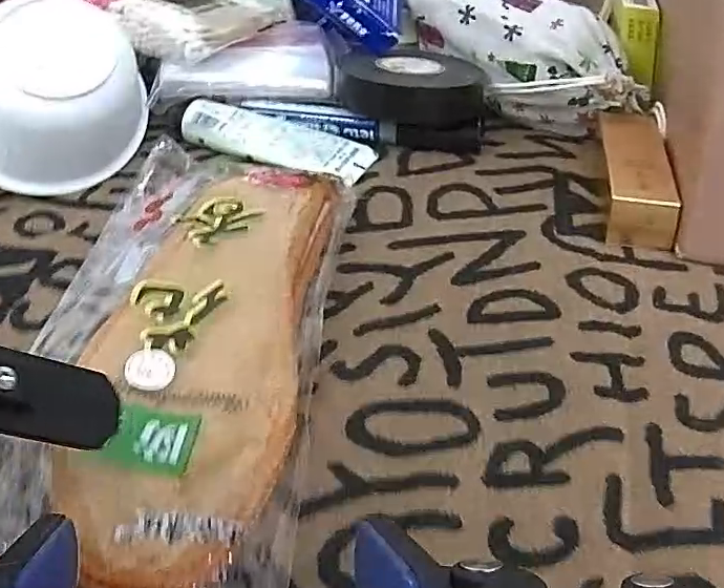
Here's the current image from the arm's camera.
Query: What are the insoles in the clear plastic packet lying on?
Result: They are lying on a surface covered with large hand-drawn-looking letters.
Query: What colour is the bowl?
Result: The bowl is white.
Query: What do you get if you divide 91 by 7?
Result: Dividing 91 by 7 gives 13.
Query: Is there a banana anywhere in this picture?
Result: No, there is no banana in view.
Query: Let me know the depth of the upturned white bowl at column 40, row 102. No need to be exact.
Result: About 34 cm
